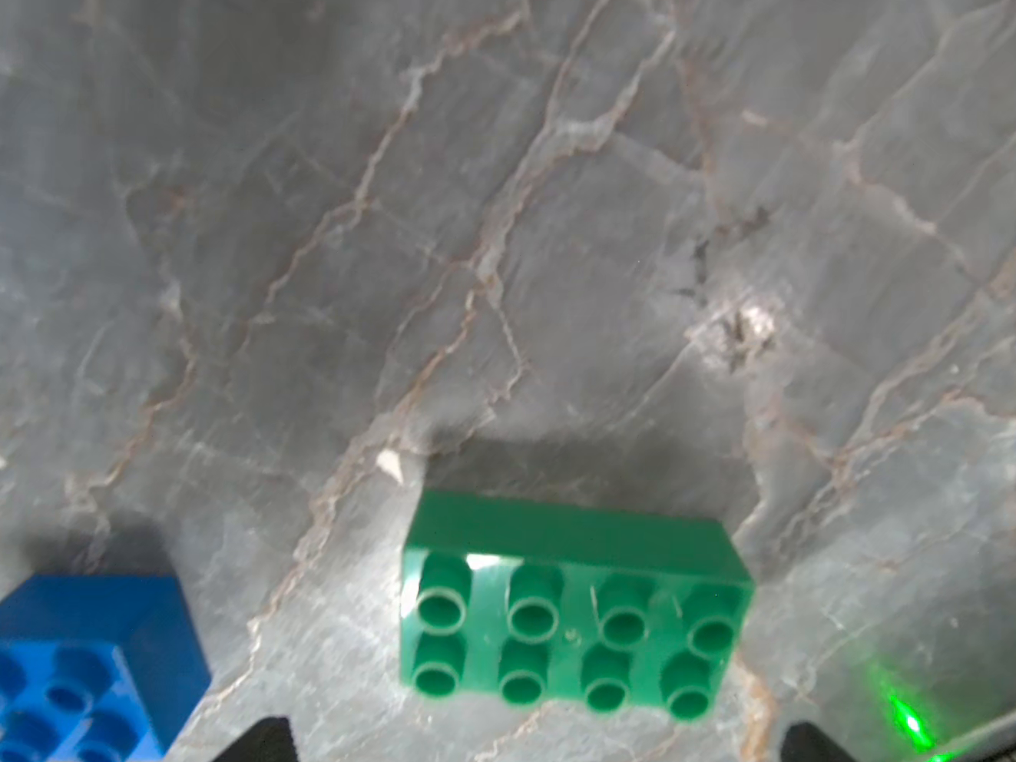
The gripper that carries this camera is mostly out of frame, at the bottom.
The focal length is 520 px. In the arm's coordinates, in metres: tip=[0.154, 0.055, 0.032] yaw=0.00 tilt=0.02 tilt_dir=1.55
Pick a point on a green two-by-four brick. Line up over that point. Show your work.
Green two-by-four brick: pixel (573, 620)
Where the gripper would land: (548, 696)
Error right in the picture ~ 0.004 m
Error up in the picture ~ 0.018 m
Picture right, in the arm's axes = (cos(yaw), sin(yaw)) = (cos(0.00), sin(0.00)) = (1.000, 0.000)
Picture up, in the arm's axes = (-sin(yaw), cos(yaw)) = (0.000, 1.000)
Move = error right * picture right + error up * picture up = 0.004 * (1.000, 0.000) + 0.018 * (0.000, 1.000) = (0.004, 0.018) m
Target = tip + move = (0.154, 0.055) + (0.004, 0.018) = (0.158, 0.073) m
Distance to move = sqrt(0.004**2 + 0.018**2) = 0.018 m
Lined up to begin with (within 0.02 m)? 0.018 < 0.02, so yes
